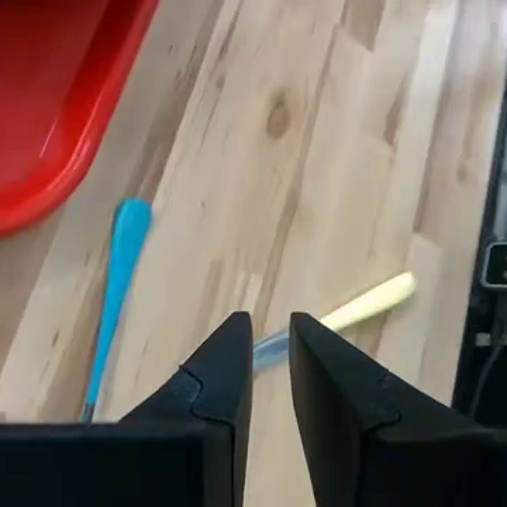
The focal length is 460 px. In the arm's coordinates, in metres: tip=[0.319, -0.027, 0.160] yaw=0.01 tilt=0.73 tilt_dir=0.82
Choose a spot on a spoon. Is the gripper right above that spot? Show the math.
Spoon: pixel (116, 304)
Where the gripper would land: (99, 334)
Error right in the picture ≈ 0.008 m
Error up in the picture ≈ 0.016 m
Picture right, in the arm's axes = (cos(yaw), sin(yaw)) = (cos(0.01), sin(0.01)) = (1.000, 0.010)
Picture up, in the arm's axes = (-sin(yaw), cos(yaw)) = (-0.010, 1.000)
Move = error right × picture right + error up × picture up = 0.008 × (1.000, 0.010) + 0.016 × (-0.010, 1.000) = (0.008, 0.016) m
Target = tip + move = (0.319, -0.027) + (0.008, 0.016) = (0.327, -0.011) m
Distance to move = √(0.008² + 0.016²) = 0.018 m
Lined up (within 0.02 m)? 0.018 < 0.02, so yes
